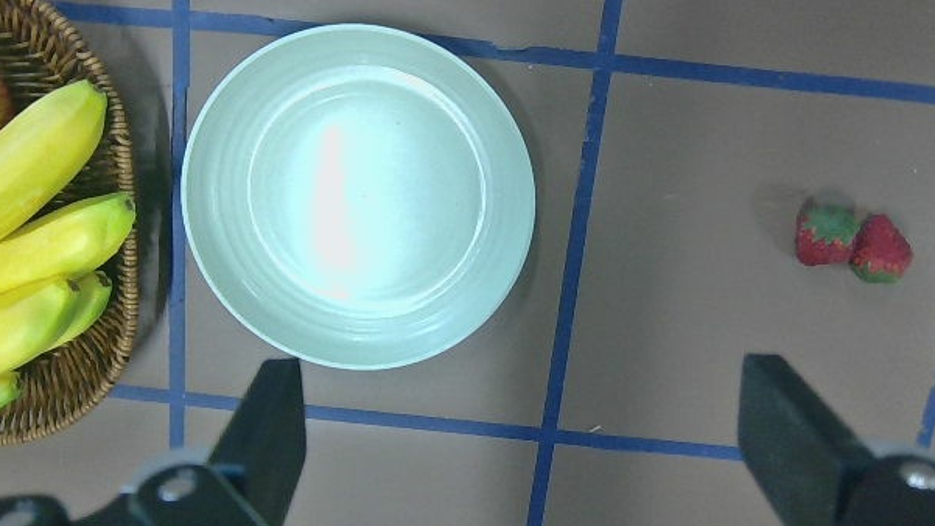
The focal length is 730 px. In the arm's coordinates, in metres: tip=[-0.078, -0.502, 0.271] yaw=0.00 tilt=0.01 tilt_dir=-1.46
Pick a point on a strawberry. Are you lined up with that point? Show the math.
Strawberry: at (882, 252)
Spot straight below the gripper: (498, 166)
Gap right in the image ≈ 0.215 m
Gap up in the image ≈ -0.051 m
Image right, in the arm's axes = (cos(yaw), sin(yaw)) = (cos(0.00), sin(0.00)) = (1.000, 0.000)
Image up, in the arm's axes = (-sin(yaw), cos(yaw)) = (0.000, 1.000)
Move = gap right × image right + gap up × image up = 0.215 × (1.000, 0.000) + (-0.051) × (0.000, 1.000) = (0.215, -0.051) m
New position = tip + move = (-0.078, -0.502) + (0.215, -0.051) = (0.137, -0.553) m
Length of the move = √(0.215² + (-0.051)²) = 0.221 m
Lined up (within 0.02 m)? 0.221 ≥ 0.02, so no
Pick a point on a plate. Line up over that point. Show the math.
Plate: at (357, 190)
Spot straight below the gripper: (498, 166)
Gap right in the image ≈ -0.082 m
Gap up in the image ≈ -0.014 m
Image right, in the arm's axes = (cos(yaw), sin(yaw)) = (cos(0.00), sin(0.00)) = (1.000, 0.000)
Image up, in the arm's axes = (-sin(yaw), cos(yaw)) = (0.000, 1.000)
Move = gap right × image right + gap up × image up = -0.082 × (1.000, 0.000) + (-0.014) × (0.000, 1.000) = (-0.082, -0.014) m
New position = tip + move = (-0.078, -0.502) + (-0.082, -0.014) = (-0.160, -0.516) m
Length of the move = √((-0.082)² + (-0.014)²) = 0.083 m
Lined up already (within 0.02 m)? 0.083 ≥ 0.02, so no
